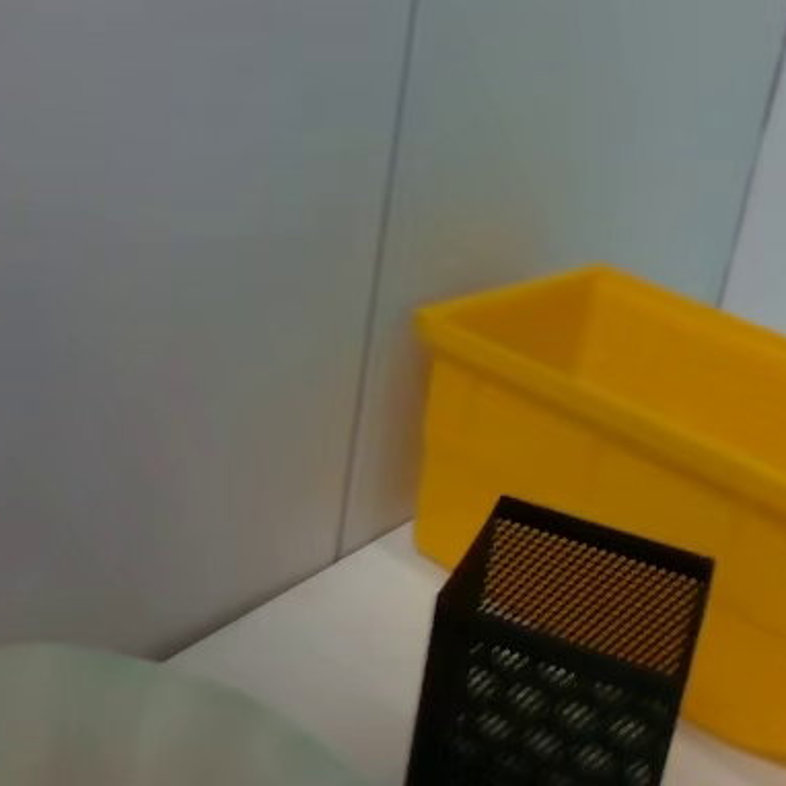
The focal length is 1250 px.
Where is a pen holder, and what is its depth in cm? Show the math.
Position in the image: (568, 651)
Endpoints: (431, 634), (681, 696)
Apparent size = √((681 - 431)² + (696 - 634)²) = 258 px
Physical size ≈ 6.9 cm
Depth = focal length × physical size / apparent size = 1250 × 6.9 / 258 = 33.4 cm
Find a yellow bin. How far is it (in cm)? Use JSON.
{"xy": [700, 496], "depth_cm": 45.8}
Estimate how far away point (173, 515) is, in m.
0.455
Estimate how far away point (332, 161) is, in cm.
45.9
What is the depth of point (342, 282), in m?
0.489
